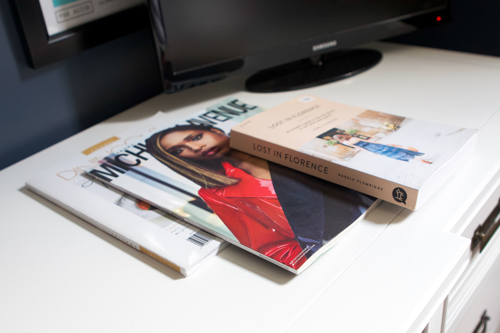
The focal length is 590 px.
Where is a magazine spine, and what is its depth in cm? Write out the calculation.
Position in the image: (196, 223)
Edge pixels: (85, 172), (298, 273)
Span in pixels = sqrt((298 - 85)^2 + (273 - 172)^2) = 236 px
Actual span ≈ 23.2 cm
Depth = focal length * actual span / span in pixels = 590 * 23.2 / 236 = 58.0 cm
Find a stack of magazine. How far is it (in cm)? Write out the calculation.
Position in the image: (251, 179)
Edge pixels: (35, 192), (470, 153)
Span in pixels = sqrt((470 - 35)^2 + (192 - 153)^2) = 437 px
Actual span ≈ 46.1 cm
Depth = focal length * actual span / span in pixels = 590 * 46.1 / 437 = 62.2 cm
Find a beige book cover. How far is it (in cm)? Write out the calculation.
Position in the image: (358, 146)
Edge pixels: (234, 127), (460, 162)
Span in pixels = sqrt((460 - 234)^2 + (162 - 127)^2) = 229 px
Actual span ≈ 24.7 cm
Depth = focal length * actual span / span in pixels = 590 * 24.7 / 229 = 63.6 cm
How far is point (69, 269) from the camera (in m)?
0.561
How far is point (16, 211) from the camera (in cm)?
64.3
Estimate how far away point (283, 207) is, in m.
0.588
